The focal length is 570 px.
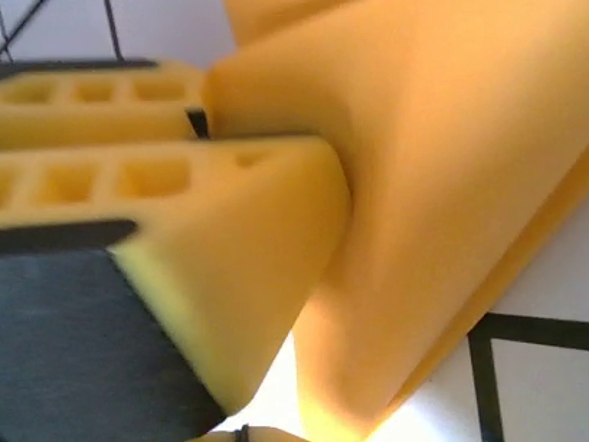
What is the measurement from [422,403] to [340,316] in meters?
0.021

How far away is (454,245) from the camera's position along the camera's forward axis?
0.080 metres

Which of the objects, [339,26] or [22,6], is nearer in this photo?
[339,26]

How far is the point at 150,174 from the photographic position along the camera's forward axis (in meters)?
0.080

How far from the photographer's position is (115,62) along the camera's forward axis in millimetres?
110

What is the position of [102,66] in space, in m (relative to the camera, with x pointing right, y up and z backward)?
(-0.037, 0.029, -0.107)

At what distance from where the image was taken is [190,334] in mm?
71

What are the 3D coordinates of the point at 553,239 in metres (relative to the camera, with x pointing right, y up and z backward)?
(0.034, -0.003, -0.078)

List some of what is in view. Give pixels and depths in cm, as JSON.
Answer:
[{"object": "doubled-over paper", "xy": [461, 115], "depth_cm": 7.3}]

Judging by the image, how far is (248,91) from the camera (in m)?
0.093

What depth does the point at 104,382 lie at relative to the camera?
0.242 ft

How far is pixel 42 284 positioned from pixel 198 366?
2.4 cm

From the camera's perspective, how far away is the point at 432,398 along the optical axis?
0.321ft

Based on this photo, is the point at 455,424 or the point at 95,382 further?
the point at 455,424

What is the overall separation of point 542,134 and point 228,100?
48mm

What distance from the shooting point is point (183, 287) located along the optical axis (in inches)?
2.67

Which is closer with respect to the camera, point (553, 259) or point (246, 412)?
point (553, 259)

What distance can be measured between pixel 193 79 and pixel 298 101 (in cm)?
2.3
